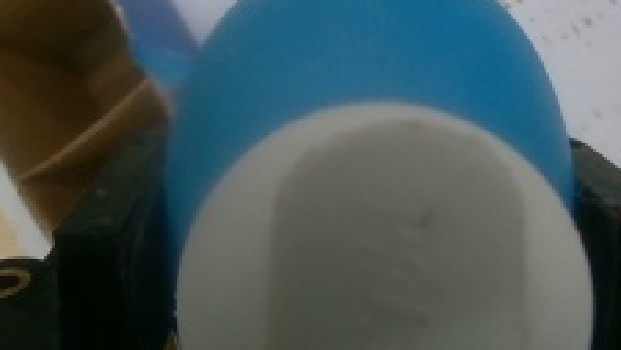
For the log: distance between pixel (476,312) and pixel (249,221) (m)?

About 0.025 m.

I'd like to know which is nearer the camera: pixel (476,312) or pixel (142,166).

Pixel (476,312).

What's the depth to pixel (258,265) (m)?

About 0.062 m.

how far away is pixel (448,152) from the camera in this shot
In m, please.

About 0.061 m.

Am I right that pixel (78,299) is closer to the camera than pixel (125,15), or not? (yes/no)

Yes.

